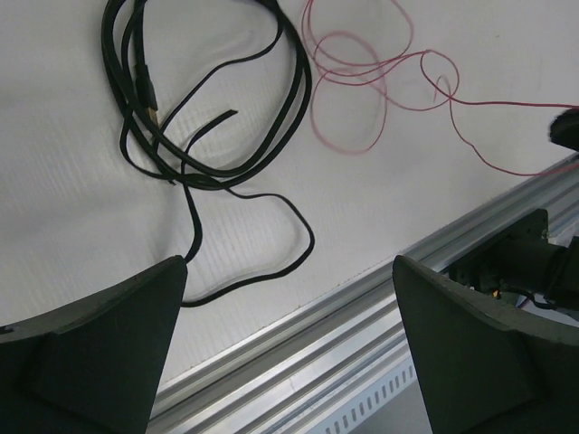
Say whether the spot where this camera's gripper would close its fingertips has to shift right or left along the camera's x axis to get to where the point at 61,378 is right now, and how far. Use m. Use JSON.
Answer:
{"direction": "left", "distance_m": 0.044}

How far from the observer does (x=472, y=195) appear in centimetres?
41.3

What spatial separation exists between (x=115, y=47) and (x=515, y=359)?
24.5cm

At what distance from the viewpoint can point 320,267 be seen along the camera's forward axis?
31.9 centimetres

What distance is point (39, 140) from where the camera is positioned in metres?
0.202

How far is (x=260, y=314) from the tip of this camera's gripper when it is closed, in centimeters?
16.1

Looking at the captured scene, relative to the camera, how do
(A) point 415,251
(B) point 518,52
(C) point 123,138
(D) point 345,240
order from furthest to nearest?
(B) point 518,52 > (A) point 415,251 > (D) point 345,240 > (C) point 123,138

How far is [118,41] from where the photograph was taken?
0.695 feet

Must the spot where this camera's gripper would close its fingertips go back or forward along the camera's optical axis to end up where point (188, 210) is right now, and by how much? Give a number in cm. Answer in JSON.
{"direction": "forward", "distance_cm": 10.2}

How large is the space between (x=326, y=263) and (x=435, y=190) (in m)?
0.153

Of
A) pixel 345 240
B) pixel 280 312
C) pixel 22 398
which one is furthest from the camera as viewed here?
pixel 345 240

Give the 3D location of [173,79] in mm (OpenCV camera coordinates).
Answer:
(-77, -94, 231)

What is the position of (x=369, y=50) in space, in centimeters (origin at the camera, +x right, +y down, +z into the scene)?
(6.7, -14.9, 30.4)

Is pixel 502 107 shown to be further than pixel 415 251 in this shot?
Yes

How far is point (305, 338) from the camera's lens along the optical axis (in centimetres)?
32.9

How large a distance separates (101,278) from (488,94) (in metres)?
0.423

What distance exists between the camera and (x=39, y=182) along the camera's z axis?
20.6 centimetres

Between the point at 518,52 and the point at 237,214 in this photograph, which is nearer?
the point at 237,214

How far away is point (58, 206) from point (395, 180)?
10.99 inches

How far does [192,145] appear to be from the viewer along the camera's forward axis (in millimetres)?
240

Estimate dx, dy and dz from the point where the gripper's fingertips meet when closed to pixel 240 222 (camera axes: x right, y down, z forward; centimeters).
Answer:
(-3.8, -1.7, 12.4)

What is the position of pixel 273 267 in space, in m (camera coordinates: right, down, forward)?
(-0.015, 0.037, 0.295)

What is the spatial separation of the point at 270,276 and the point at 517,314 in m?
0.216

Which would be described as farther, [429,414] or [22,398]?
[429,414]

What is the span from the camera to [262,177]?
27.5 cm

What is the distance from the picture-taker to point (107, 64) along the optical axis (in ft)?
0.675

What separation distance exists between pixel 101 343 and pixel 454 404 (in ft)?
0.303
